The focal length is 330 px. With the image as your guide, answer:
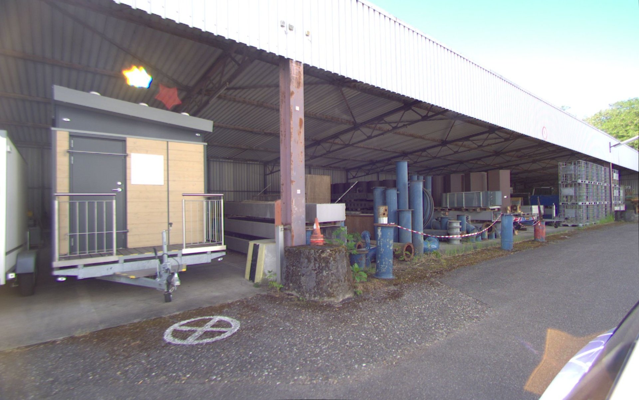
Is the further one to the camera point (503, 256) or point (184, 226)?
point (503, 256)

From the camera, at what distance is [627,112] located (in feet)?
155

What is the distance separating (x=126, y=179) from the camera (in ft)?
19.6

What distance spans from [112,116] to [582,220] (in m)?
23.4

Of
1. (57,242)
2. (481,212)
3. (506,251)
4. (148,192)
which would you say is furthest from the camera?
(481,212)

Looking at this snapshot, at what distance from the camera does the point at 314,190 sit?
16.1 metres

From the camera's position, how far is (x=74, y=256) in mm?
4982

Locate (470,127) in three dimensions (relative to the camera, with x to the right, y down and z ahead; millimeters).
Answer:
(8429, -3597, 17903)

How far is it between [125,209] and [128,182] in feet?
1.52

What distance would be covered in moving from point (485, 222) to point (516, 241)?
3.85 ft

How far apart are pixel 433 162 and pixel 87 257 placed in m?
26.9

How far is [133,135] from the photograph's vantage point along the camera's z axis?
6.12 meters

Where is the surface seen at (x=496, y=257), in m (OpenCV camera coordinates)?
(4.65, 1.50, 8.48)

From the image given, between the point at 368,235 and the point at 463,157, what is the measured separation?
73.6 feet

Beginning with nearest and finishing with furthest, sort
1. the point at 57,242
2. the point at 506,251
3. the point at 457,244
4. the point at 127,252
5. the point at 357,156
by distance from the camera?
the point at 57,242 → the point at 127,252 → the point at 506,251 → the point at 457,244 → the point at 357,156

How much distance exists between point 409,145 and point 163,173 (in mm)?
17205

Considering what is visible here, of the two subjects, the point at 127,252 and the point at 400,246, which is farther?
the point at 400,246

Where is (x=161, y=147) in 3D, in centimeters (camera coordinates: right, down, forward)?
(-297, -91, 637)

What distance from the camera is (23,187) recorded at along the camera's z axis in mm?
6112

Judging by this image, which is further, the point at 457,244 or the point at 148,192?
the point at 457,244

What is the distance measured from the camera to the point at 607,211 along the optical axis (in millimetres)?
20843

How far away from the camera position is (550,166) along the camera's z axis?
34881mm

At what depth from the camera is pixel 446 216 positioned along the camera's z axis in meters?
12.2
